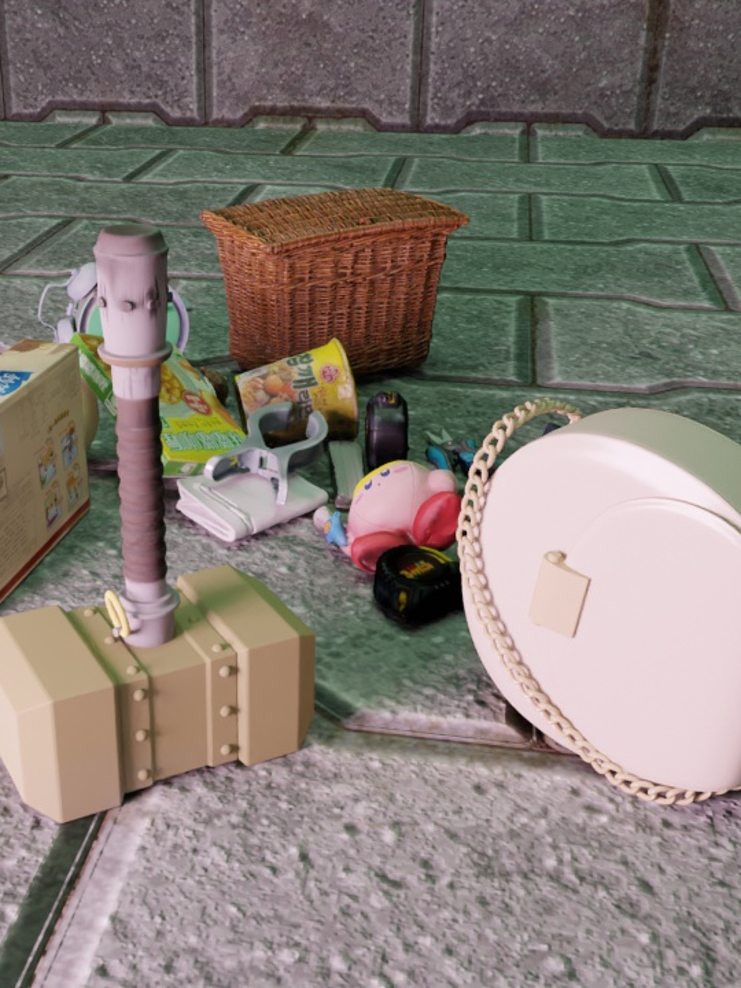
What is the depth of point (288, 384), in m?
1.175
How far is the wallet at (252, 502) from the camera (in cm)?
108.2
